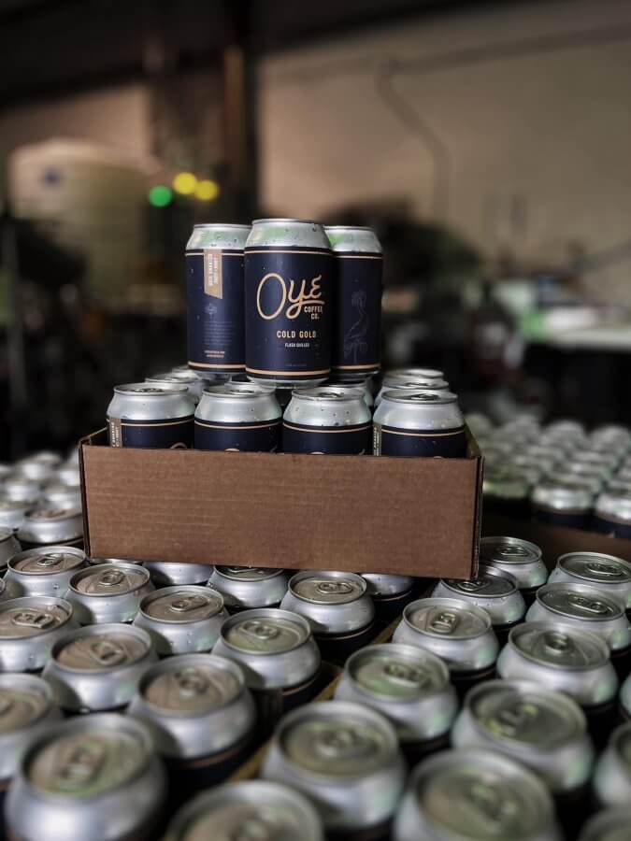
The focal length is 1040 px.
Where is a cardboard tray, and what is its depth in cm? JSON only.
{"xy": [284, 508], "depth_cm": 69.9}
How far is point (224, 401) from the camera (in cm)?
70.4
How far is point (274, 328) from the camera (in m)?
0.716
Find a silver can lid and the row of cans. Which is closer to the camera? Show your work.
Silver can lid: pixel (88, 757), depth ≈ 51.9 cm
Row of cans: pixel (301, 420), depth ≈ 70.3 cm
Depths: 51.9 < 70.3
Closer: silver can lid
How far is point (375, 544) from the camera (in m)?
0.697
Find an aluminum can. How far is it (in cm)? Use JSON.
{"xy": [288, 301], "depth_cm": 70.8}
